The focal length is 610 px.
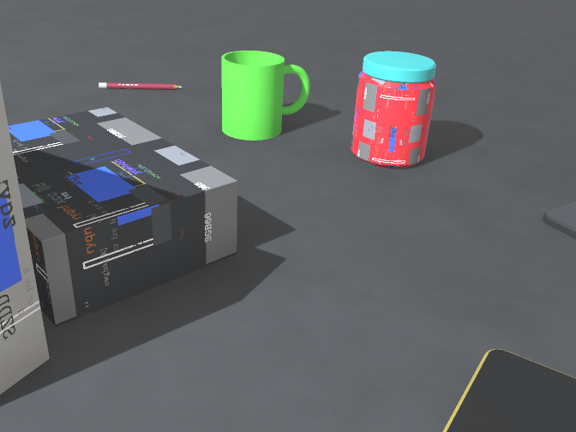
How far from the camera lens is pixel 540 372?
369mm

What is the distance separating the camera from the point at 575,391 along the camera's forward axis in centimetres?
35.7

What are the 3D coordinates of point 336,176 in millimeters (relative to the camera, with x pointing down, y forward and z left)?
(-41, 628, -50)

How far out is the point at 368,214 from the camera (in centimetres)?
55.7

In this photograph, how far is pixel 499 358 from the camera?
1.242 ft

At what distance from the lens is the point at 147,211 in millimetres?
410

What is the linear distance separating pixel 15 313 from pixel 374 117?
0.41m

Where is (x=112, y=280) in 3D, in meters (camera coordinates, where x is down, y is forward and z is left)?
(0.044, 0.413, 0.118)

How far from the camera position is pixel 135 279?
426mm

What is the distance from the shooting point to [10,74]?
34.88 inches

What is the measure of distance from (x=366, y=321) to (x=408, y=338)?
0.03 meters

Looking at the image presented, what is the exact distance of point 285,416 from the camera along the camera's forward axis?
1.116ft

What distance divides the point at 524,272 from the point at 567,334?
0.252 ft

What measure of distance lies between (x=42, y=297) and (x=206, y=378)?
0.13m
